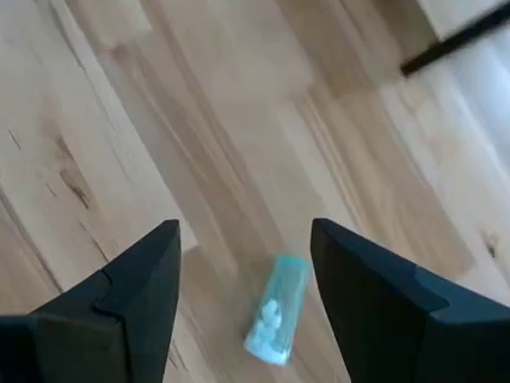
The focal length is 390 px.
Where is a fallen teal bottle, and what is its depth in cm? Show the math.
Location: (277, 323)
Edges: (264, 361), (291, 256)
Apparent span = sqrt((291 - 264)^2 + (361 - 256)^2) = 108 px
Physical span ≈ 6.8 cm
Depth = focal length * physical span / apparent span = 390 * 6.8 / 108 = 24.6 cm
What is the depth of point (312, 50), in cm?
28.2
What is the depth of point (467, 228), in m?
0.280
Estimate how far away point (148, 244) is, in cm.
8.7
